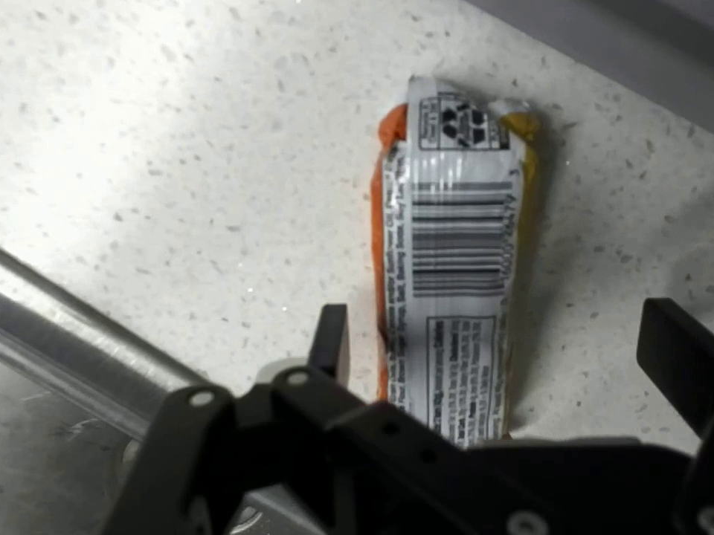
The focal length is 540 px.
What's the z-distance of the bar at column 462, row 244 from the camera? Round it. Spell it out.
Five inches.
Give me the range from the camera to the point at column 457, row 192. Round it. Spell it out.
Five inches.
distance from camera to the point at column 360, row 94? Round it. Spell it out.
Six inches.
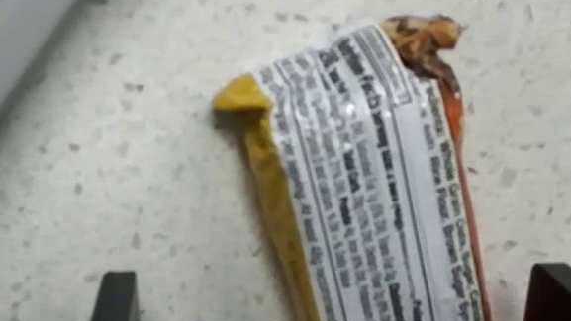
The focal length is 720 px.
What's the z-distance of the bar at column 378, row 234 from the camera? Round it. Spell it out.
Six inches.
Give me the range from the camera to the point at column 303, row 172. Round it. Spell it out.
Six inches.
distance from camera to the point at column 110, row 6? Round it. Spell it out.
Six inches.
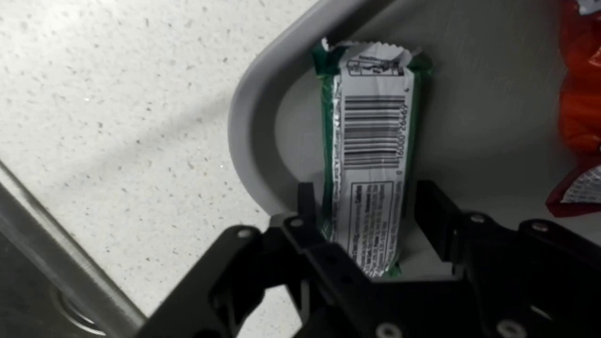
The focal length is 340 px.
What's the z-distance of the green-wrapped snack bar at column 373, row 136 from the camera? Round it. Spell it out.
Six inches.
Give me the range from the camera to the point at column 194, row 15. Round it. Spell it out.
Six inches.
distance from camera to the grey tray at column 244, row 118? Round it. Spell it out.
Six inches.
